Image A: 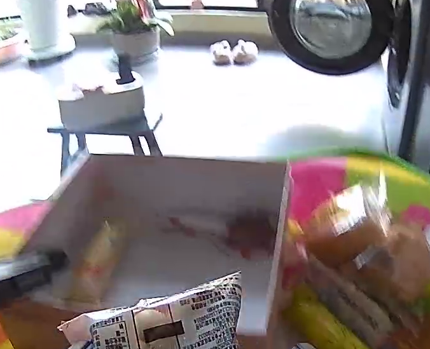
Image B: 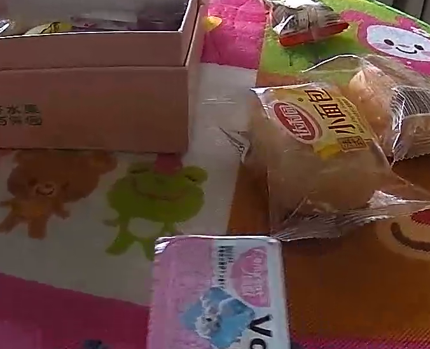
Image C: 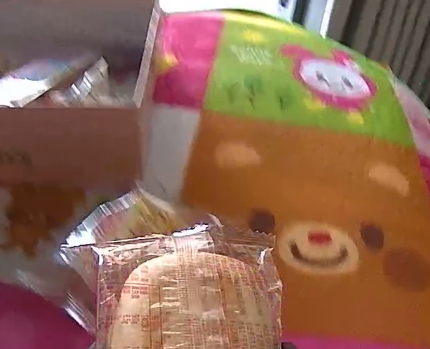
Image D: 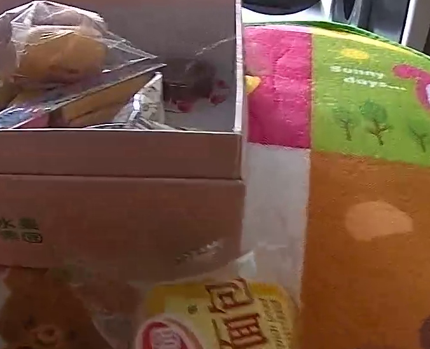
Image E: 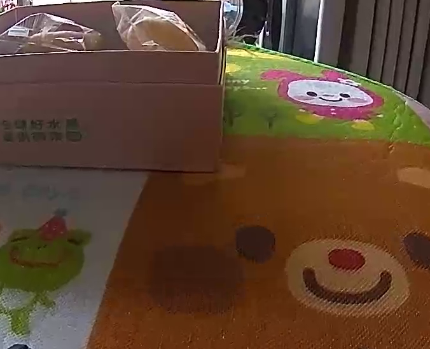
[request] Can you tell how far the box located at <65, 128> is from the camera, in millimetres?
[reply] roughly 250 mm
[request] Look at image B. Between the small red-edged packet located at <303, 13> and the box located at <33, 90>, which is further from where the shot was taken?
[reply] the small red-edged packet
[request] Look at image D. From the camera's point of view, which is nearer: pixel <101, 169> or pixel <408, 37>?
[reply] pixel <101, 169>
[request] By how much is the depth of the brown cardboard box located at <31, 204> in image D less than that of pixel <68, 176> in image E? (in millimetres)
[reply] 92 mm
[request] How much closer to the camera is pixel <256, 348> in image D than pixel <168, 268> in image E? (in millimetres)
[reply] 73 mm
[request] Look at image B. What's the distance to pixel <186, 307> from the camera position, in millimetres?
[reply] roughly 124 mm
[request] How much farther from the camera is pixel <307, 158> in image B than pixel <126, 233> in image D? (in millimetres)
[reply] 30 mm
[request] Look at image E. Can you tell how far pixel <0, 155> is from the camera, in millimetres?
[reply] roughly 259 mm
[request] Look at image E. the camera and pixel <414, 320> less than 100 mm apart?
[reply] no
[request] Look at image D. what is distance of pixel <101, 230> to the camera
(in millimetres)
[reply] roughly 169 mm
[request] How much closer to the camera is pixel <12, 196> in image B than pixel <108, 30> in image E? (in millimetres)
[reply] 139 mm
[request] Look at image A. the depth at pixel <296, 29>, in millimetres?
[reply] roughly 1855 mm
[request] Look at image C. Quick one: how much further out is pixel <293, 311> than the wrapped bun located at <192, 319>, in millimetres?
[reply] roughly 145 mm
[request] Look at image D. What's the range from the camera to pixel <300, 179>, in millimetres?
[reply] roughly 244 mm
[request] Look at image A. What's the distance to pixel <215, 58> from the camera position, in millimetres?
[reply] roughly 2444 mm
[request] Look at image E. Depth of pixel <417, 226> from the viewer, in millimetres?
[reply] roughly 221 mm
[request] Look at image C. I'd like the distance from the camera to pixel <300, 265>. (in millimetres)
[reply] roughly 293 mm
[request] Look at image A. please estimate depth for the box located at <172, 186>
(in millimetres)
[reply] roughly 452 mm
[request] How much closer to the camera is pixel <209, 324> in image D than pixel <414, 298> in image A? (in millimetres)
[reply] 216 mm
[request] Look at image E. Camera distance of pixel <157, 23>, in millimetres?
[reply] roughly 313 mm
